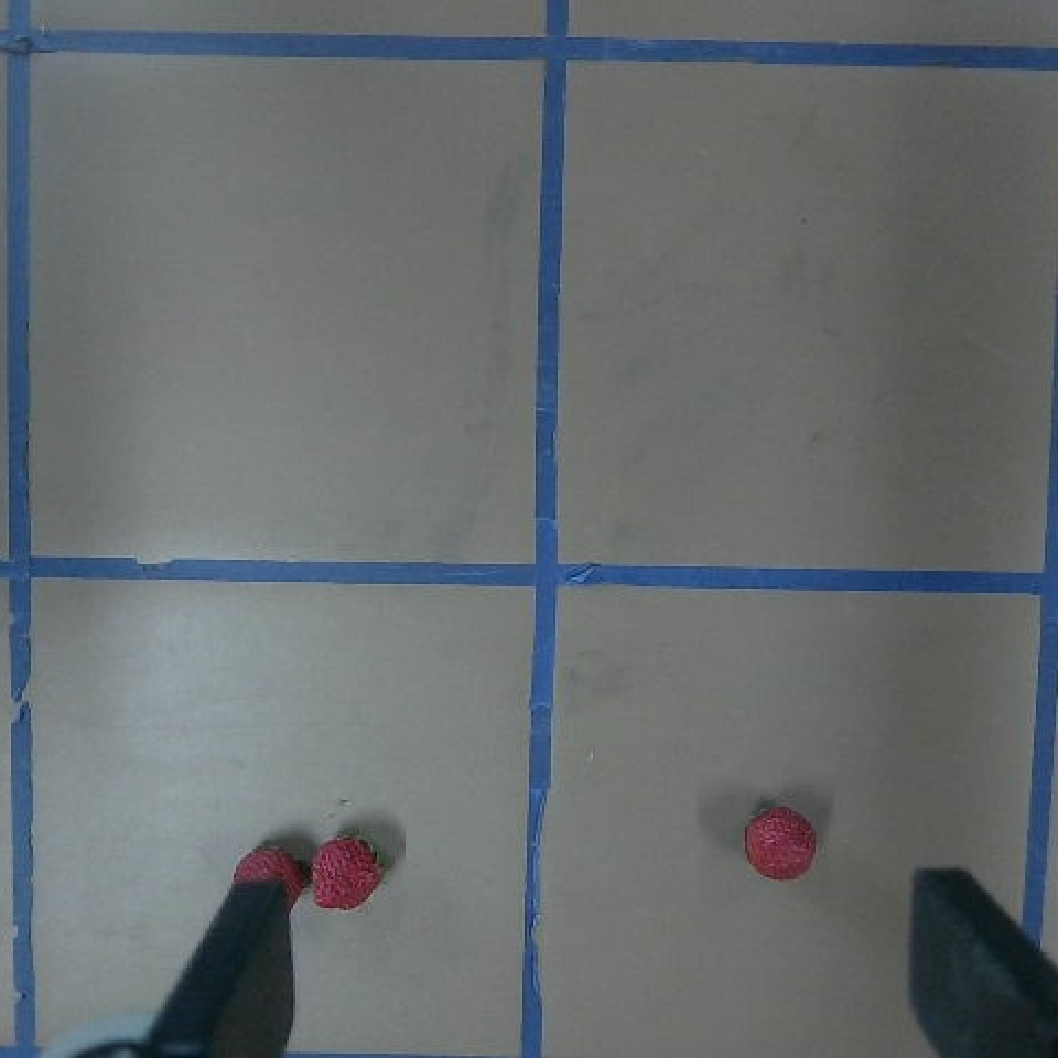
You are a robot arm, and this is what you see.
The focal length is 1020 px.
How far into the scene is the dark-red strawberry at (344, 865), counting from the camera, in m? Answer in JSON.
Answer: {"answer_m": 0.45}
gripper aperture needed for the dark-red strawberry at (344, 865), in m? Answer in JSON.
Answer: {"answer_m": 0.03}
